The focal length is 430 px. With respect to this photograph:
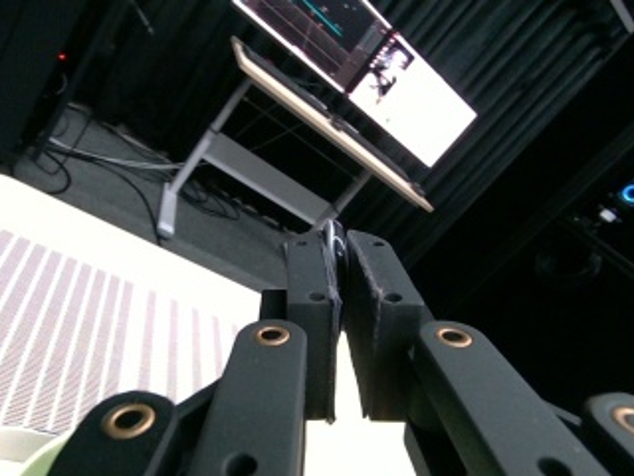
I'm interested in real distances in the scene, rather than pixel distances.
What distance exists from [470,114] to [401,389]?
2.26 m

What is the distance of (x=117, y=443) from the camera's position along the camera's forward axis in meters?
0.05

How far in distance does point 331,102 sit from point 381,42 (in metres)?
0.34

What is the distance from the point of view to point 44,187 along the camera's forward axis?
1467 millimetres

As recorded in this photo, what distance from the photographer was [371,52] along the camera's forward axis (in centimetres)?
187.5

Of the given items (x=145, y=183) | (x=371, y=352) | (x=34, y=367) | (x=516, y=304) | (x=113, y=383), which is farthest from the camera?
(x=145, y=183)

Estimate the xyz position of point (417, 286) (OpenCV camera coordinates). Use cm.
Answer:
(39.8, 19.5, 174.4)

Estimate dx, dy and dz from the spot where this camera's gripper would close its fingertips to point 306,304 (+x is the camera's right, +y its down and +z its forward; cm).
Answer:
(-0.6, 0.5, -3.5)

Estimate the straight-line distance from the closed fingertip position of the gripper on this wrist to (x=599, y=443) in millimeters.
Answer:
68

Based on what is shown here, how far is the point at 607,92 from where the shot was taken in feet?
4.86

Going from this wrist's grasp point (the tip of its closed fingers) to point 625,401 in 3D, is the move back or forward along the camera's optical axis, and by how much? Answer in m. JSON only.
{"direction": "back", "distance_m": 0.054}

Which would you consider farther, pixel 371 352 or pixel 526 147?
pixel 526 147

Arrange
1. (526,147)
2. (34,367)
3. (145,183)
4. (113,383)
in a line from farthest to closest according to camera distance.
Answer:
(145,183) > (526,147) > (113,383) > (34,367)

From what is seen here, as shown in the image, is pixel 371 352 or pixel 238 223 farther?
pixel 238 223

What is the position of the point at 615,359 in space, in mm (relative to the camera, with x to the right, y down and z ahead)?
(920, 377, 1364)

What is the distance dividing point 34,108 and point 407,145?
1.57 m

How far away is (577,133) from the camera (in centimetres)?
153.5

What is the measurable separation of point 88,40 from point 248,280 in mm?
1093

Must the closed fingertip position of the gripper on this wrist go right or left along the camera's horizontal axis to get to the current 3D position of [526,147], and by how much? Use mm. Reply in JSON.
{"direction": "right", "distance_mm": 724}

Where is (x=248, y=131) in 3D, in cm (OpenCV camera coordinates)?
(-34.3, -52.8, 213.4)

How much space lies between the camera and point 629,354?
1.34m

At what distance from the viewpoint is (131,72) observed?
2.00 m

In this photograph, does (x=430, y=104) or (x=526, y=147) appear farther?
(x=430, y=104)

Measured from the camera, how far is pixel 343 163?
2297 millimetres

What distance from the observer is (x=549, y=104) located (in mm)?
2511

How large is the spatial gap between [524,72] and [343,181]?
3.794 feet

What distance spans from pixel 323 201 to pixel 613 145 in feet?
4.05
